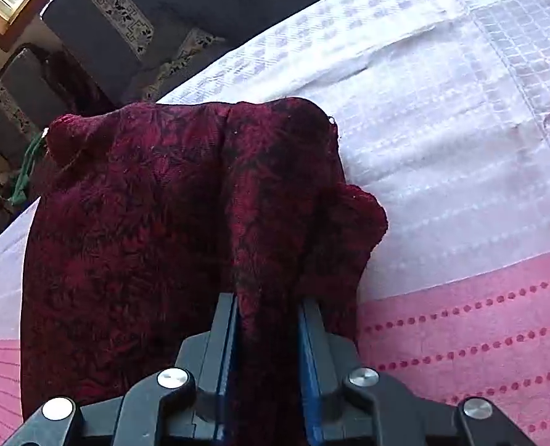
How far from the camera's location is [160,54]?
1.102 metres

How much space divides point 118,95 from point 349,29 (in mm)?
1195

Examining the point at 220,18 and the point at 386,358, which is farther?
the point at 220,18

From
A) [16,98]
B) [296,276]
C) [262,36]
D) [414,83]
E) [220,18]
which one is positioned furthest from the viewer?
[16,98]

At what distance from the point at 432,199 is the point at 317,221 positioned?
0.275 feet

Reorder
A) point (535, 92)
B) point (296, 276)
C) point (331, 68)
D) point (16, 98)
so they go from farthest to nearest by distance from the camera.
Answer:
point (16, 98), point (331, 68), point (535, 92), point (296, 276)

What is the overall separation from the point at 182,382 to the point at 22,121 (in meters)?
1.732

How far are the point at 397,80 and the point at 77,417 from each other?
0.849 feet

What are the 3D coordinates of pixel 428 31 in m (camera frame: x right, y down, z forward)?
(0.118, -0.144, 0.247)

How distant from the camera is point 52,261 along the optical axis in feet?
0.588

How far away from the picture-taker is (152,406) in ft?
0.227

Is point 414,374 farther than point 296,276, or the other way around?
point 414,374

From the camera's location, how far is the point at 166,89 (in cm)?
104.1

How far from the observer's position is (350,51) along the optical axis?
0.286 metres

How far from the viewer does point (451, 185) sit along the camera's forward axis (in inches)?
7.32

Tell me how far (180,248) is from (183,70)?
102.9cm

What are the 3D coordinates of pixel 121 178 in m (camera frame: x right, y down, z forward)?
(-0.074, -0.021, 0.174)

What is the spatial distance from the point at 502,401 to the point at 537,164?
0.384 ft

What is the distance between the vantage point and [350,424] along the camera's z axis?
71 millimetres

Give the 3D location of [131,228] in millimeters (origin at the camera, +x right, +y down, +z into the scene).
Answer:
(-64, 3, 162)

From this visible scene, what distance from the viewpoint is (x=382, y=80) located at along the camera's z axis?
0.250 meters

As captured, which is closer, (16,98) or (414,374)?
(414,374)

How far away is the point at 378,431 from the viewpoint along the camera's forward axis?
0.063 metres
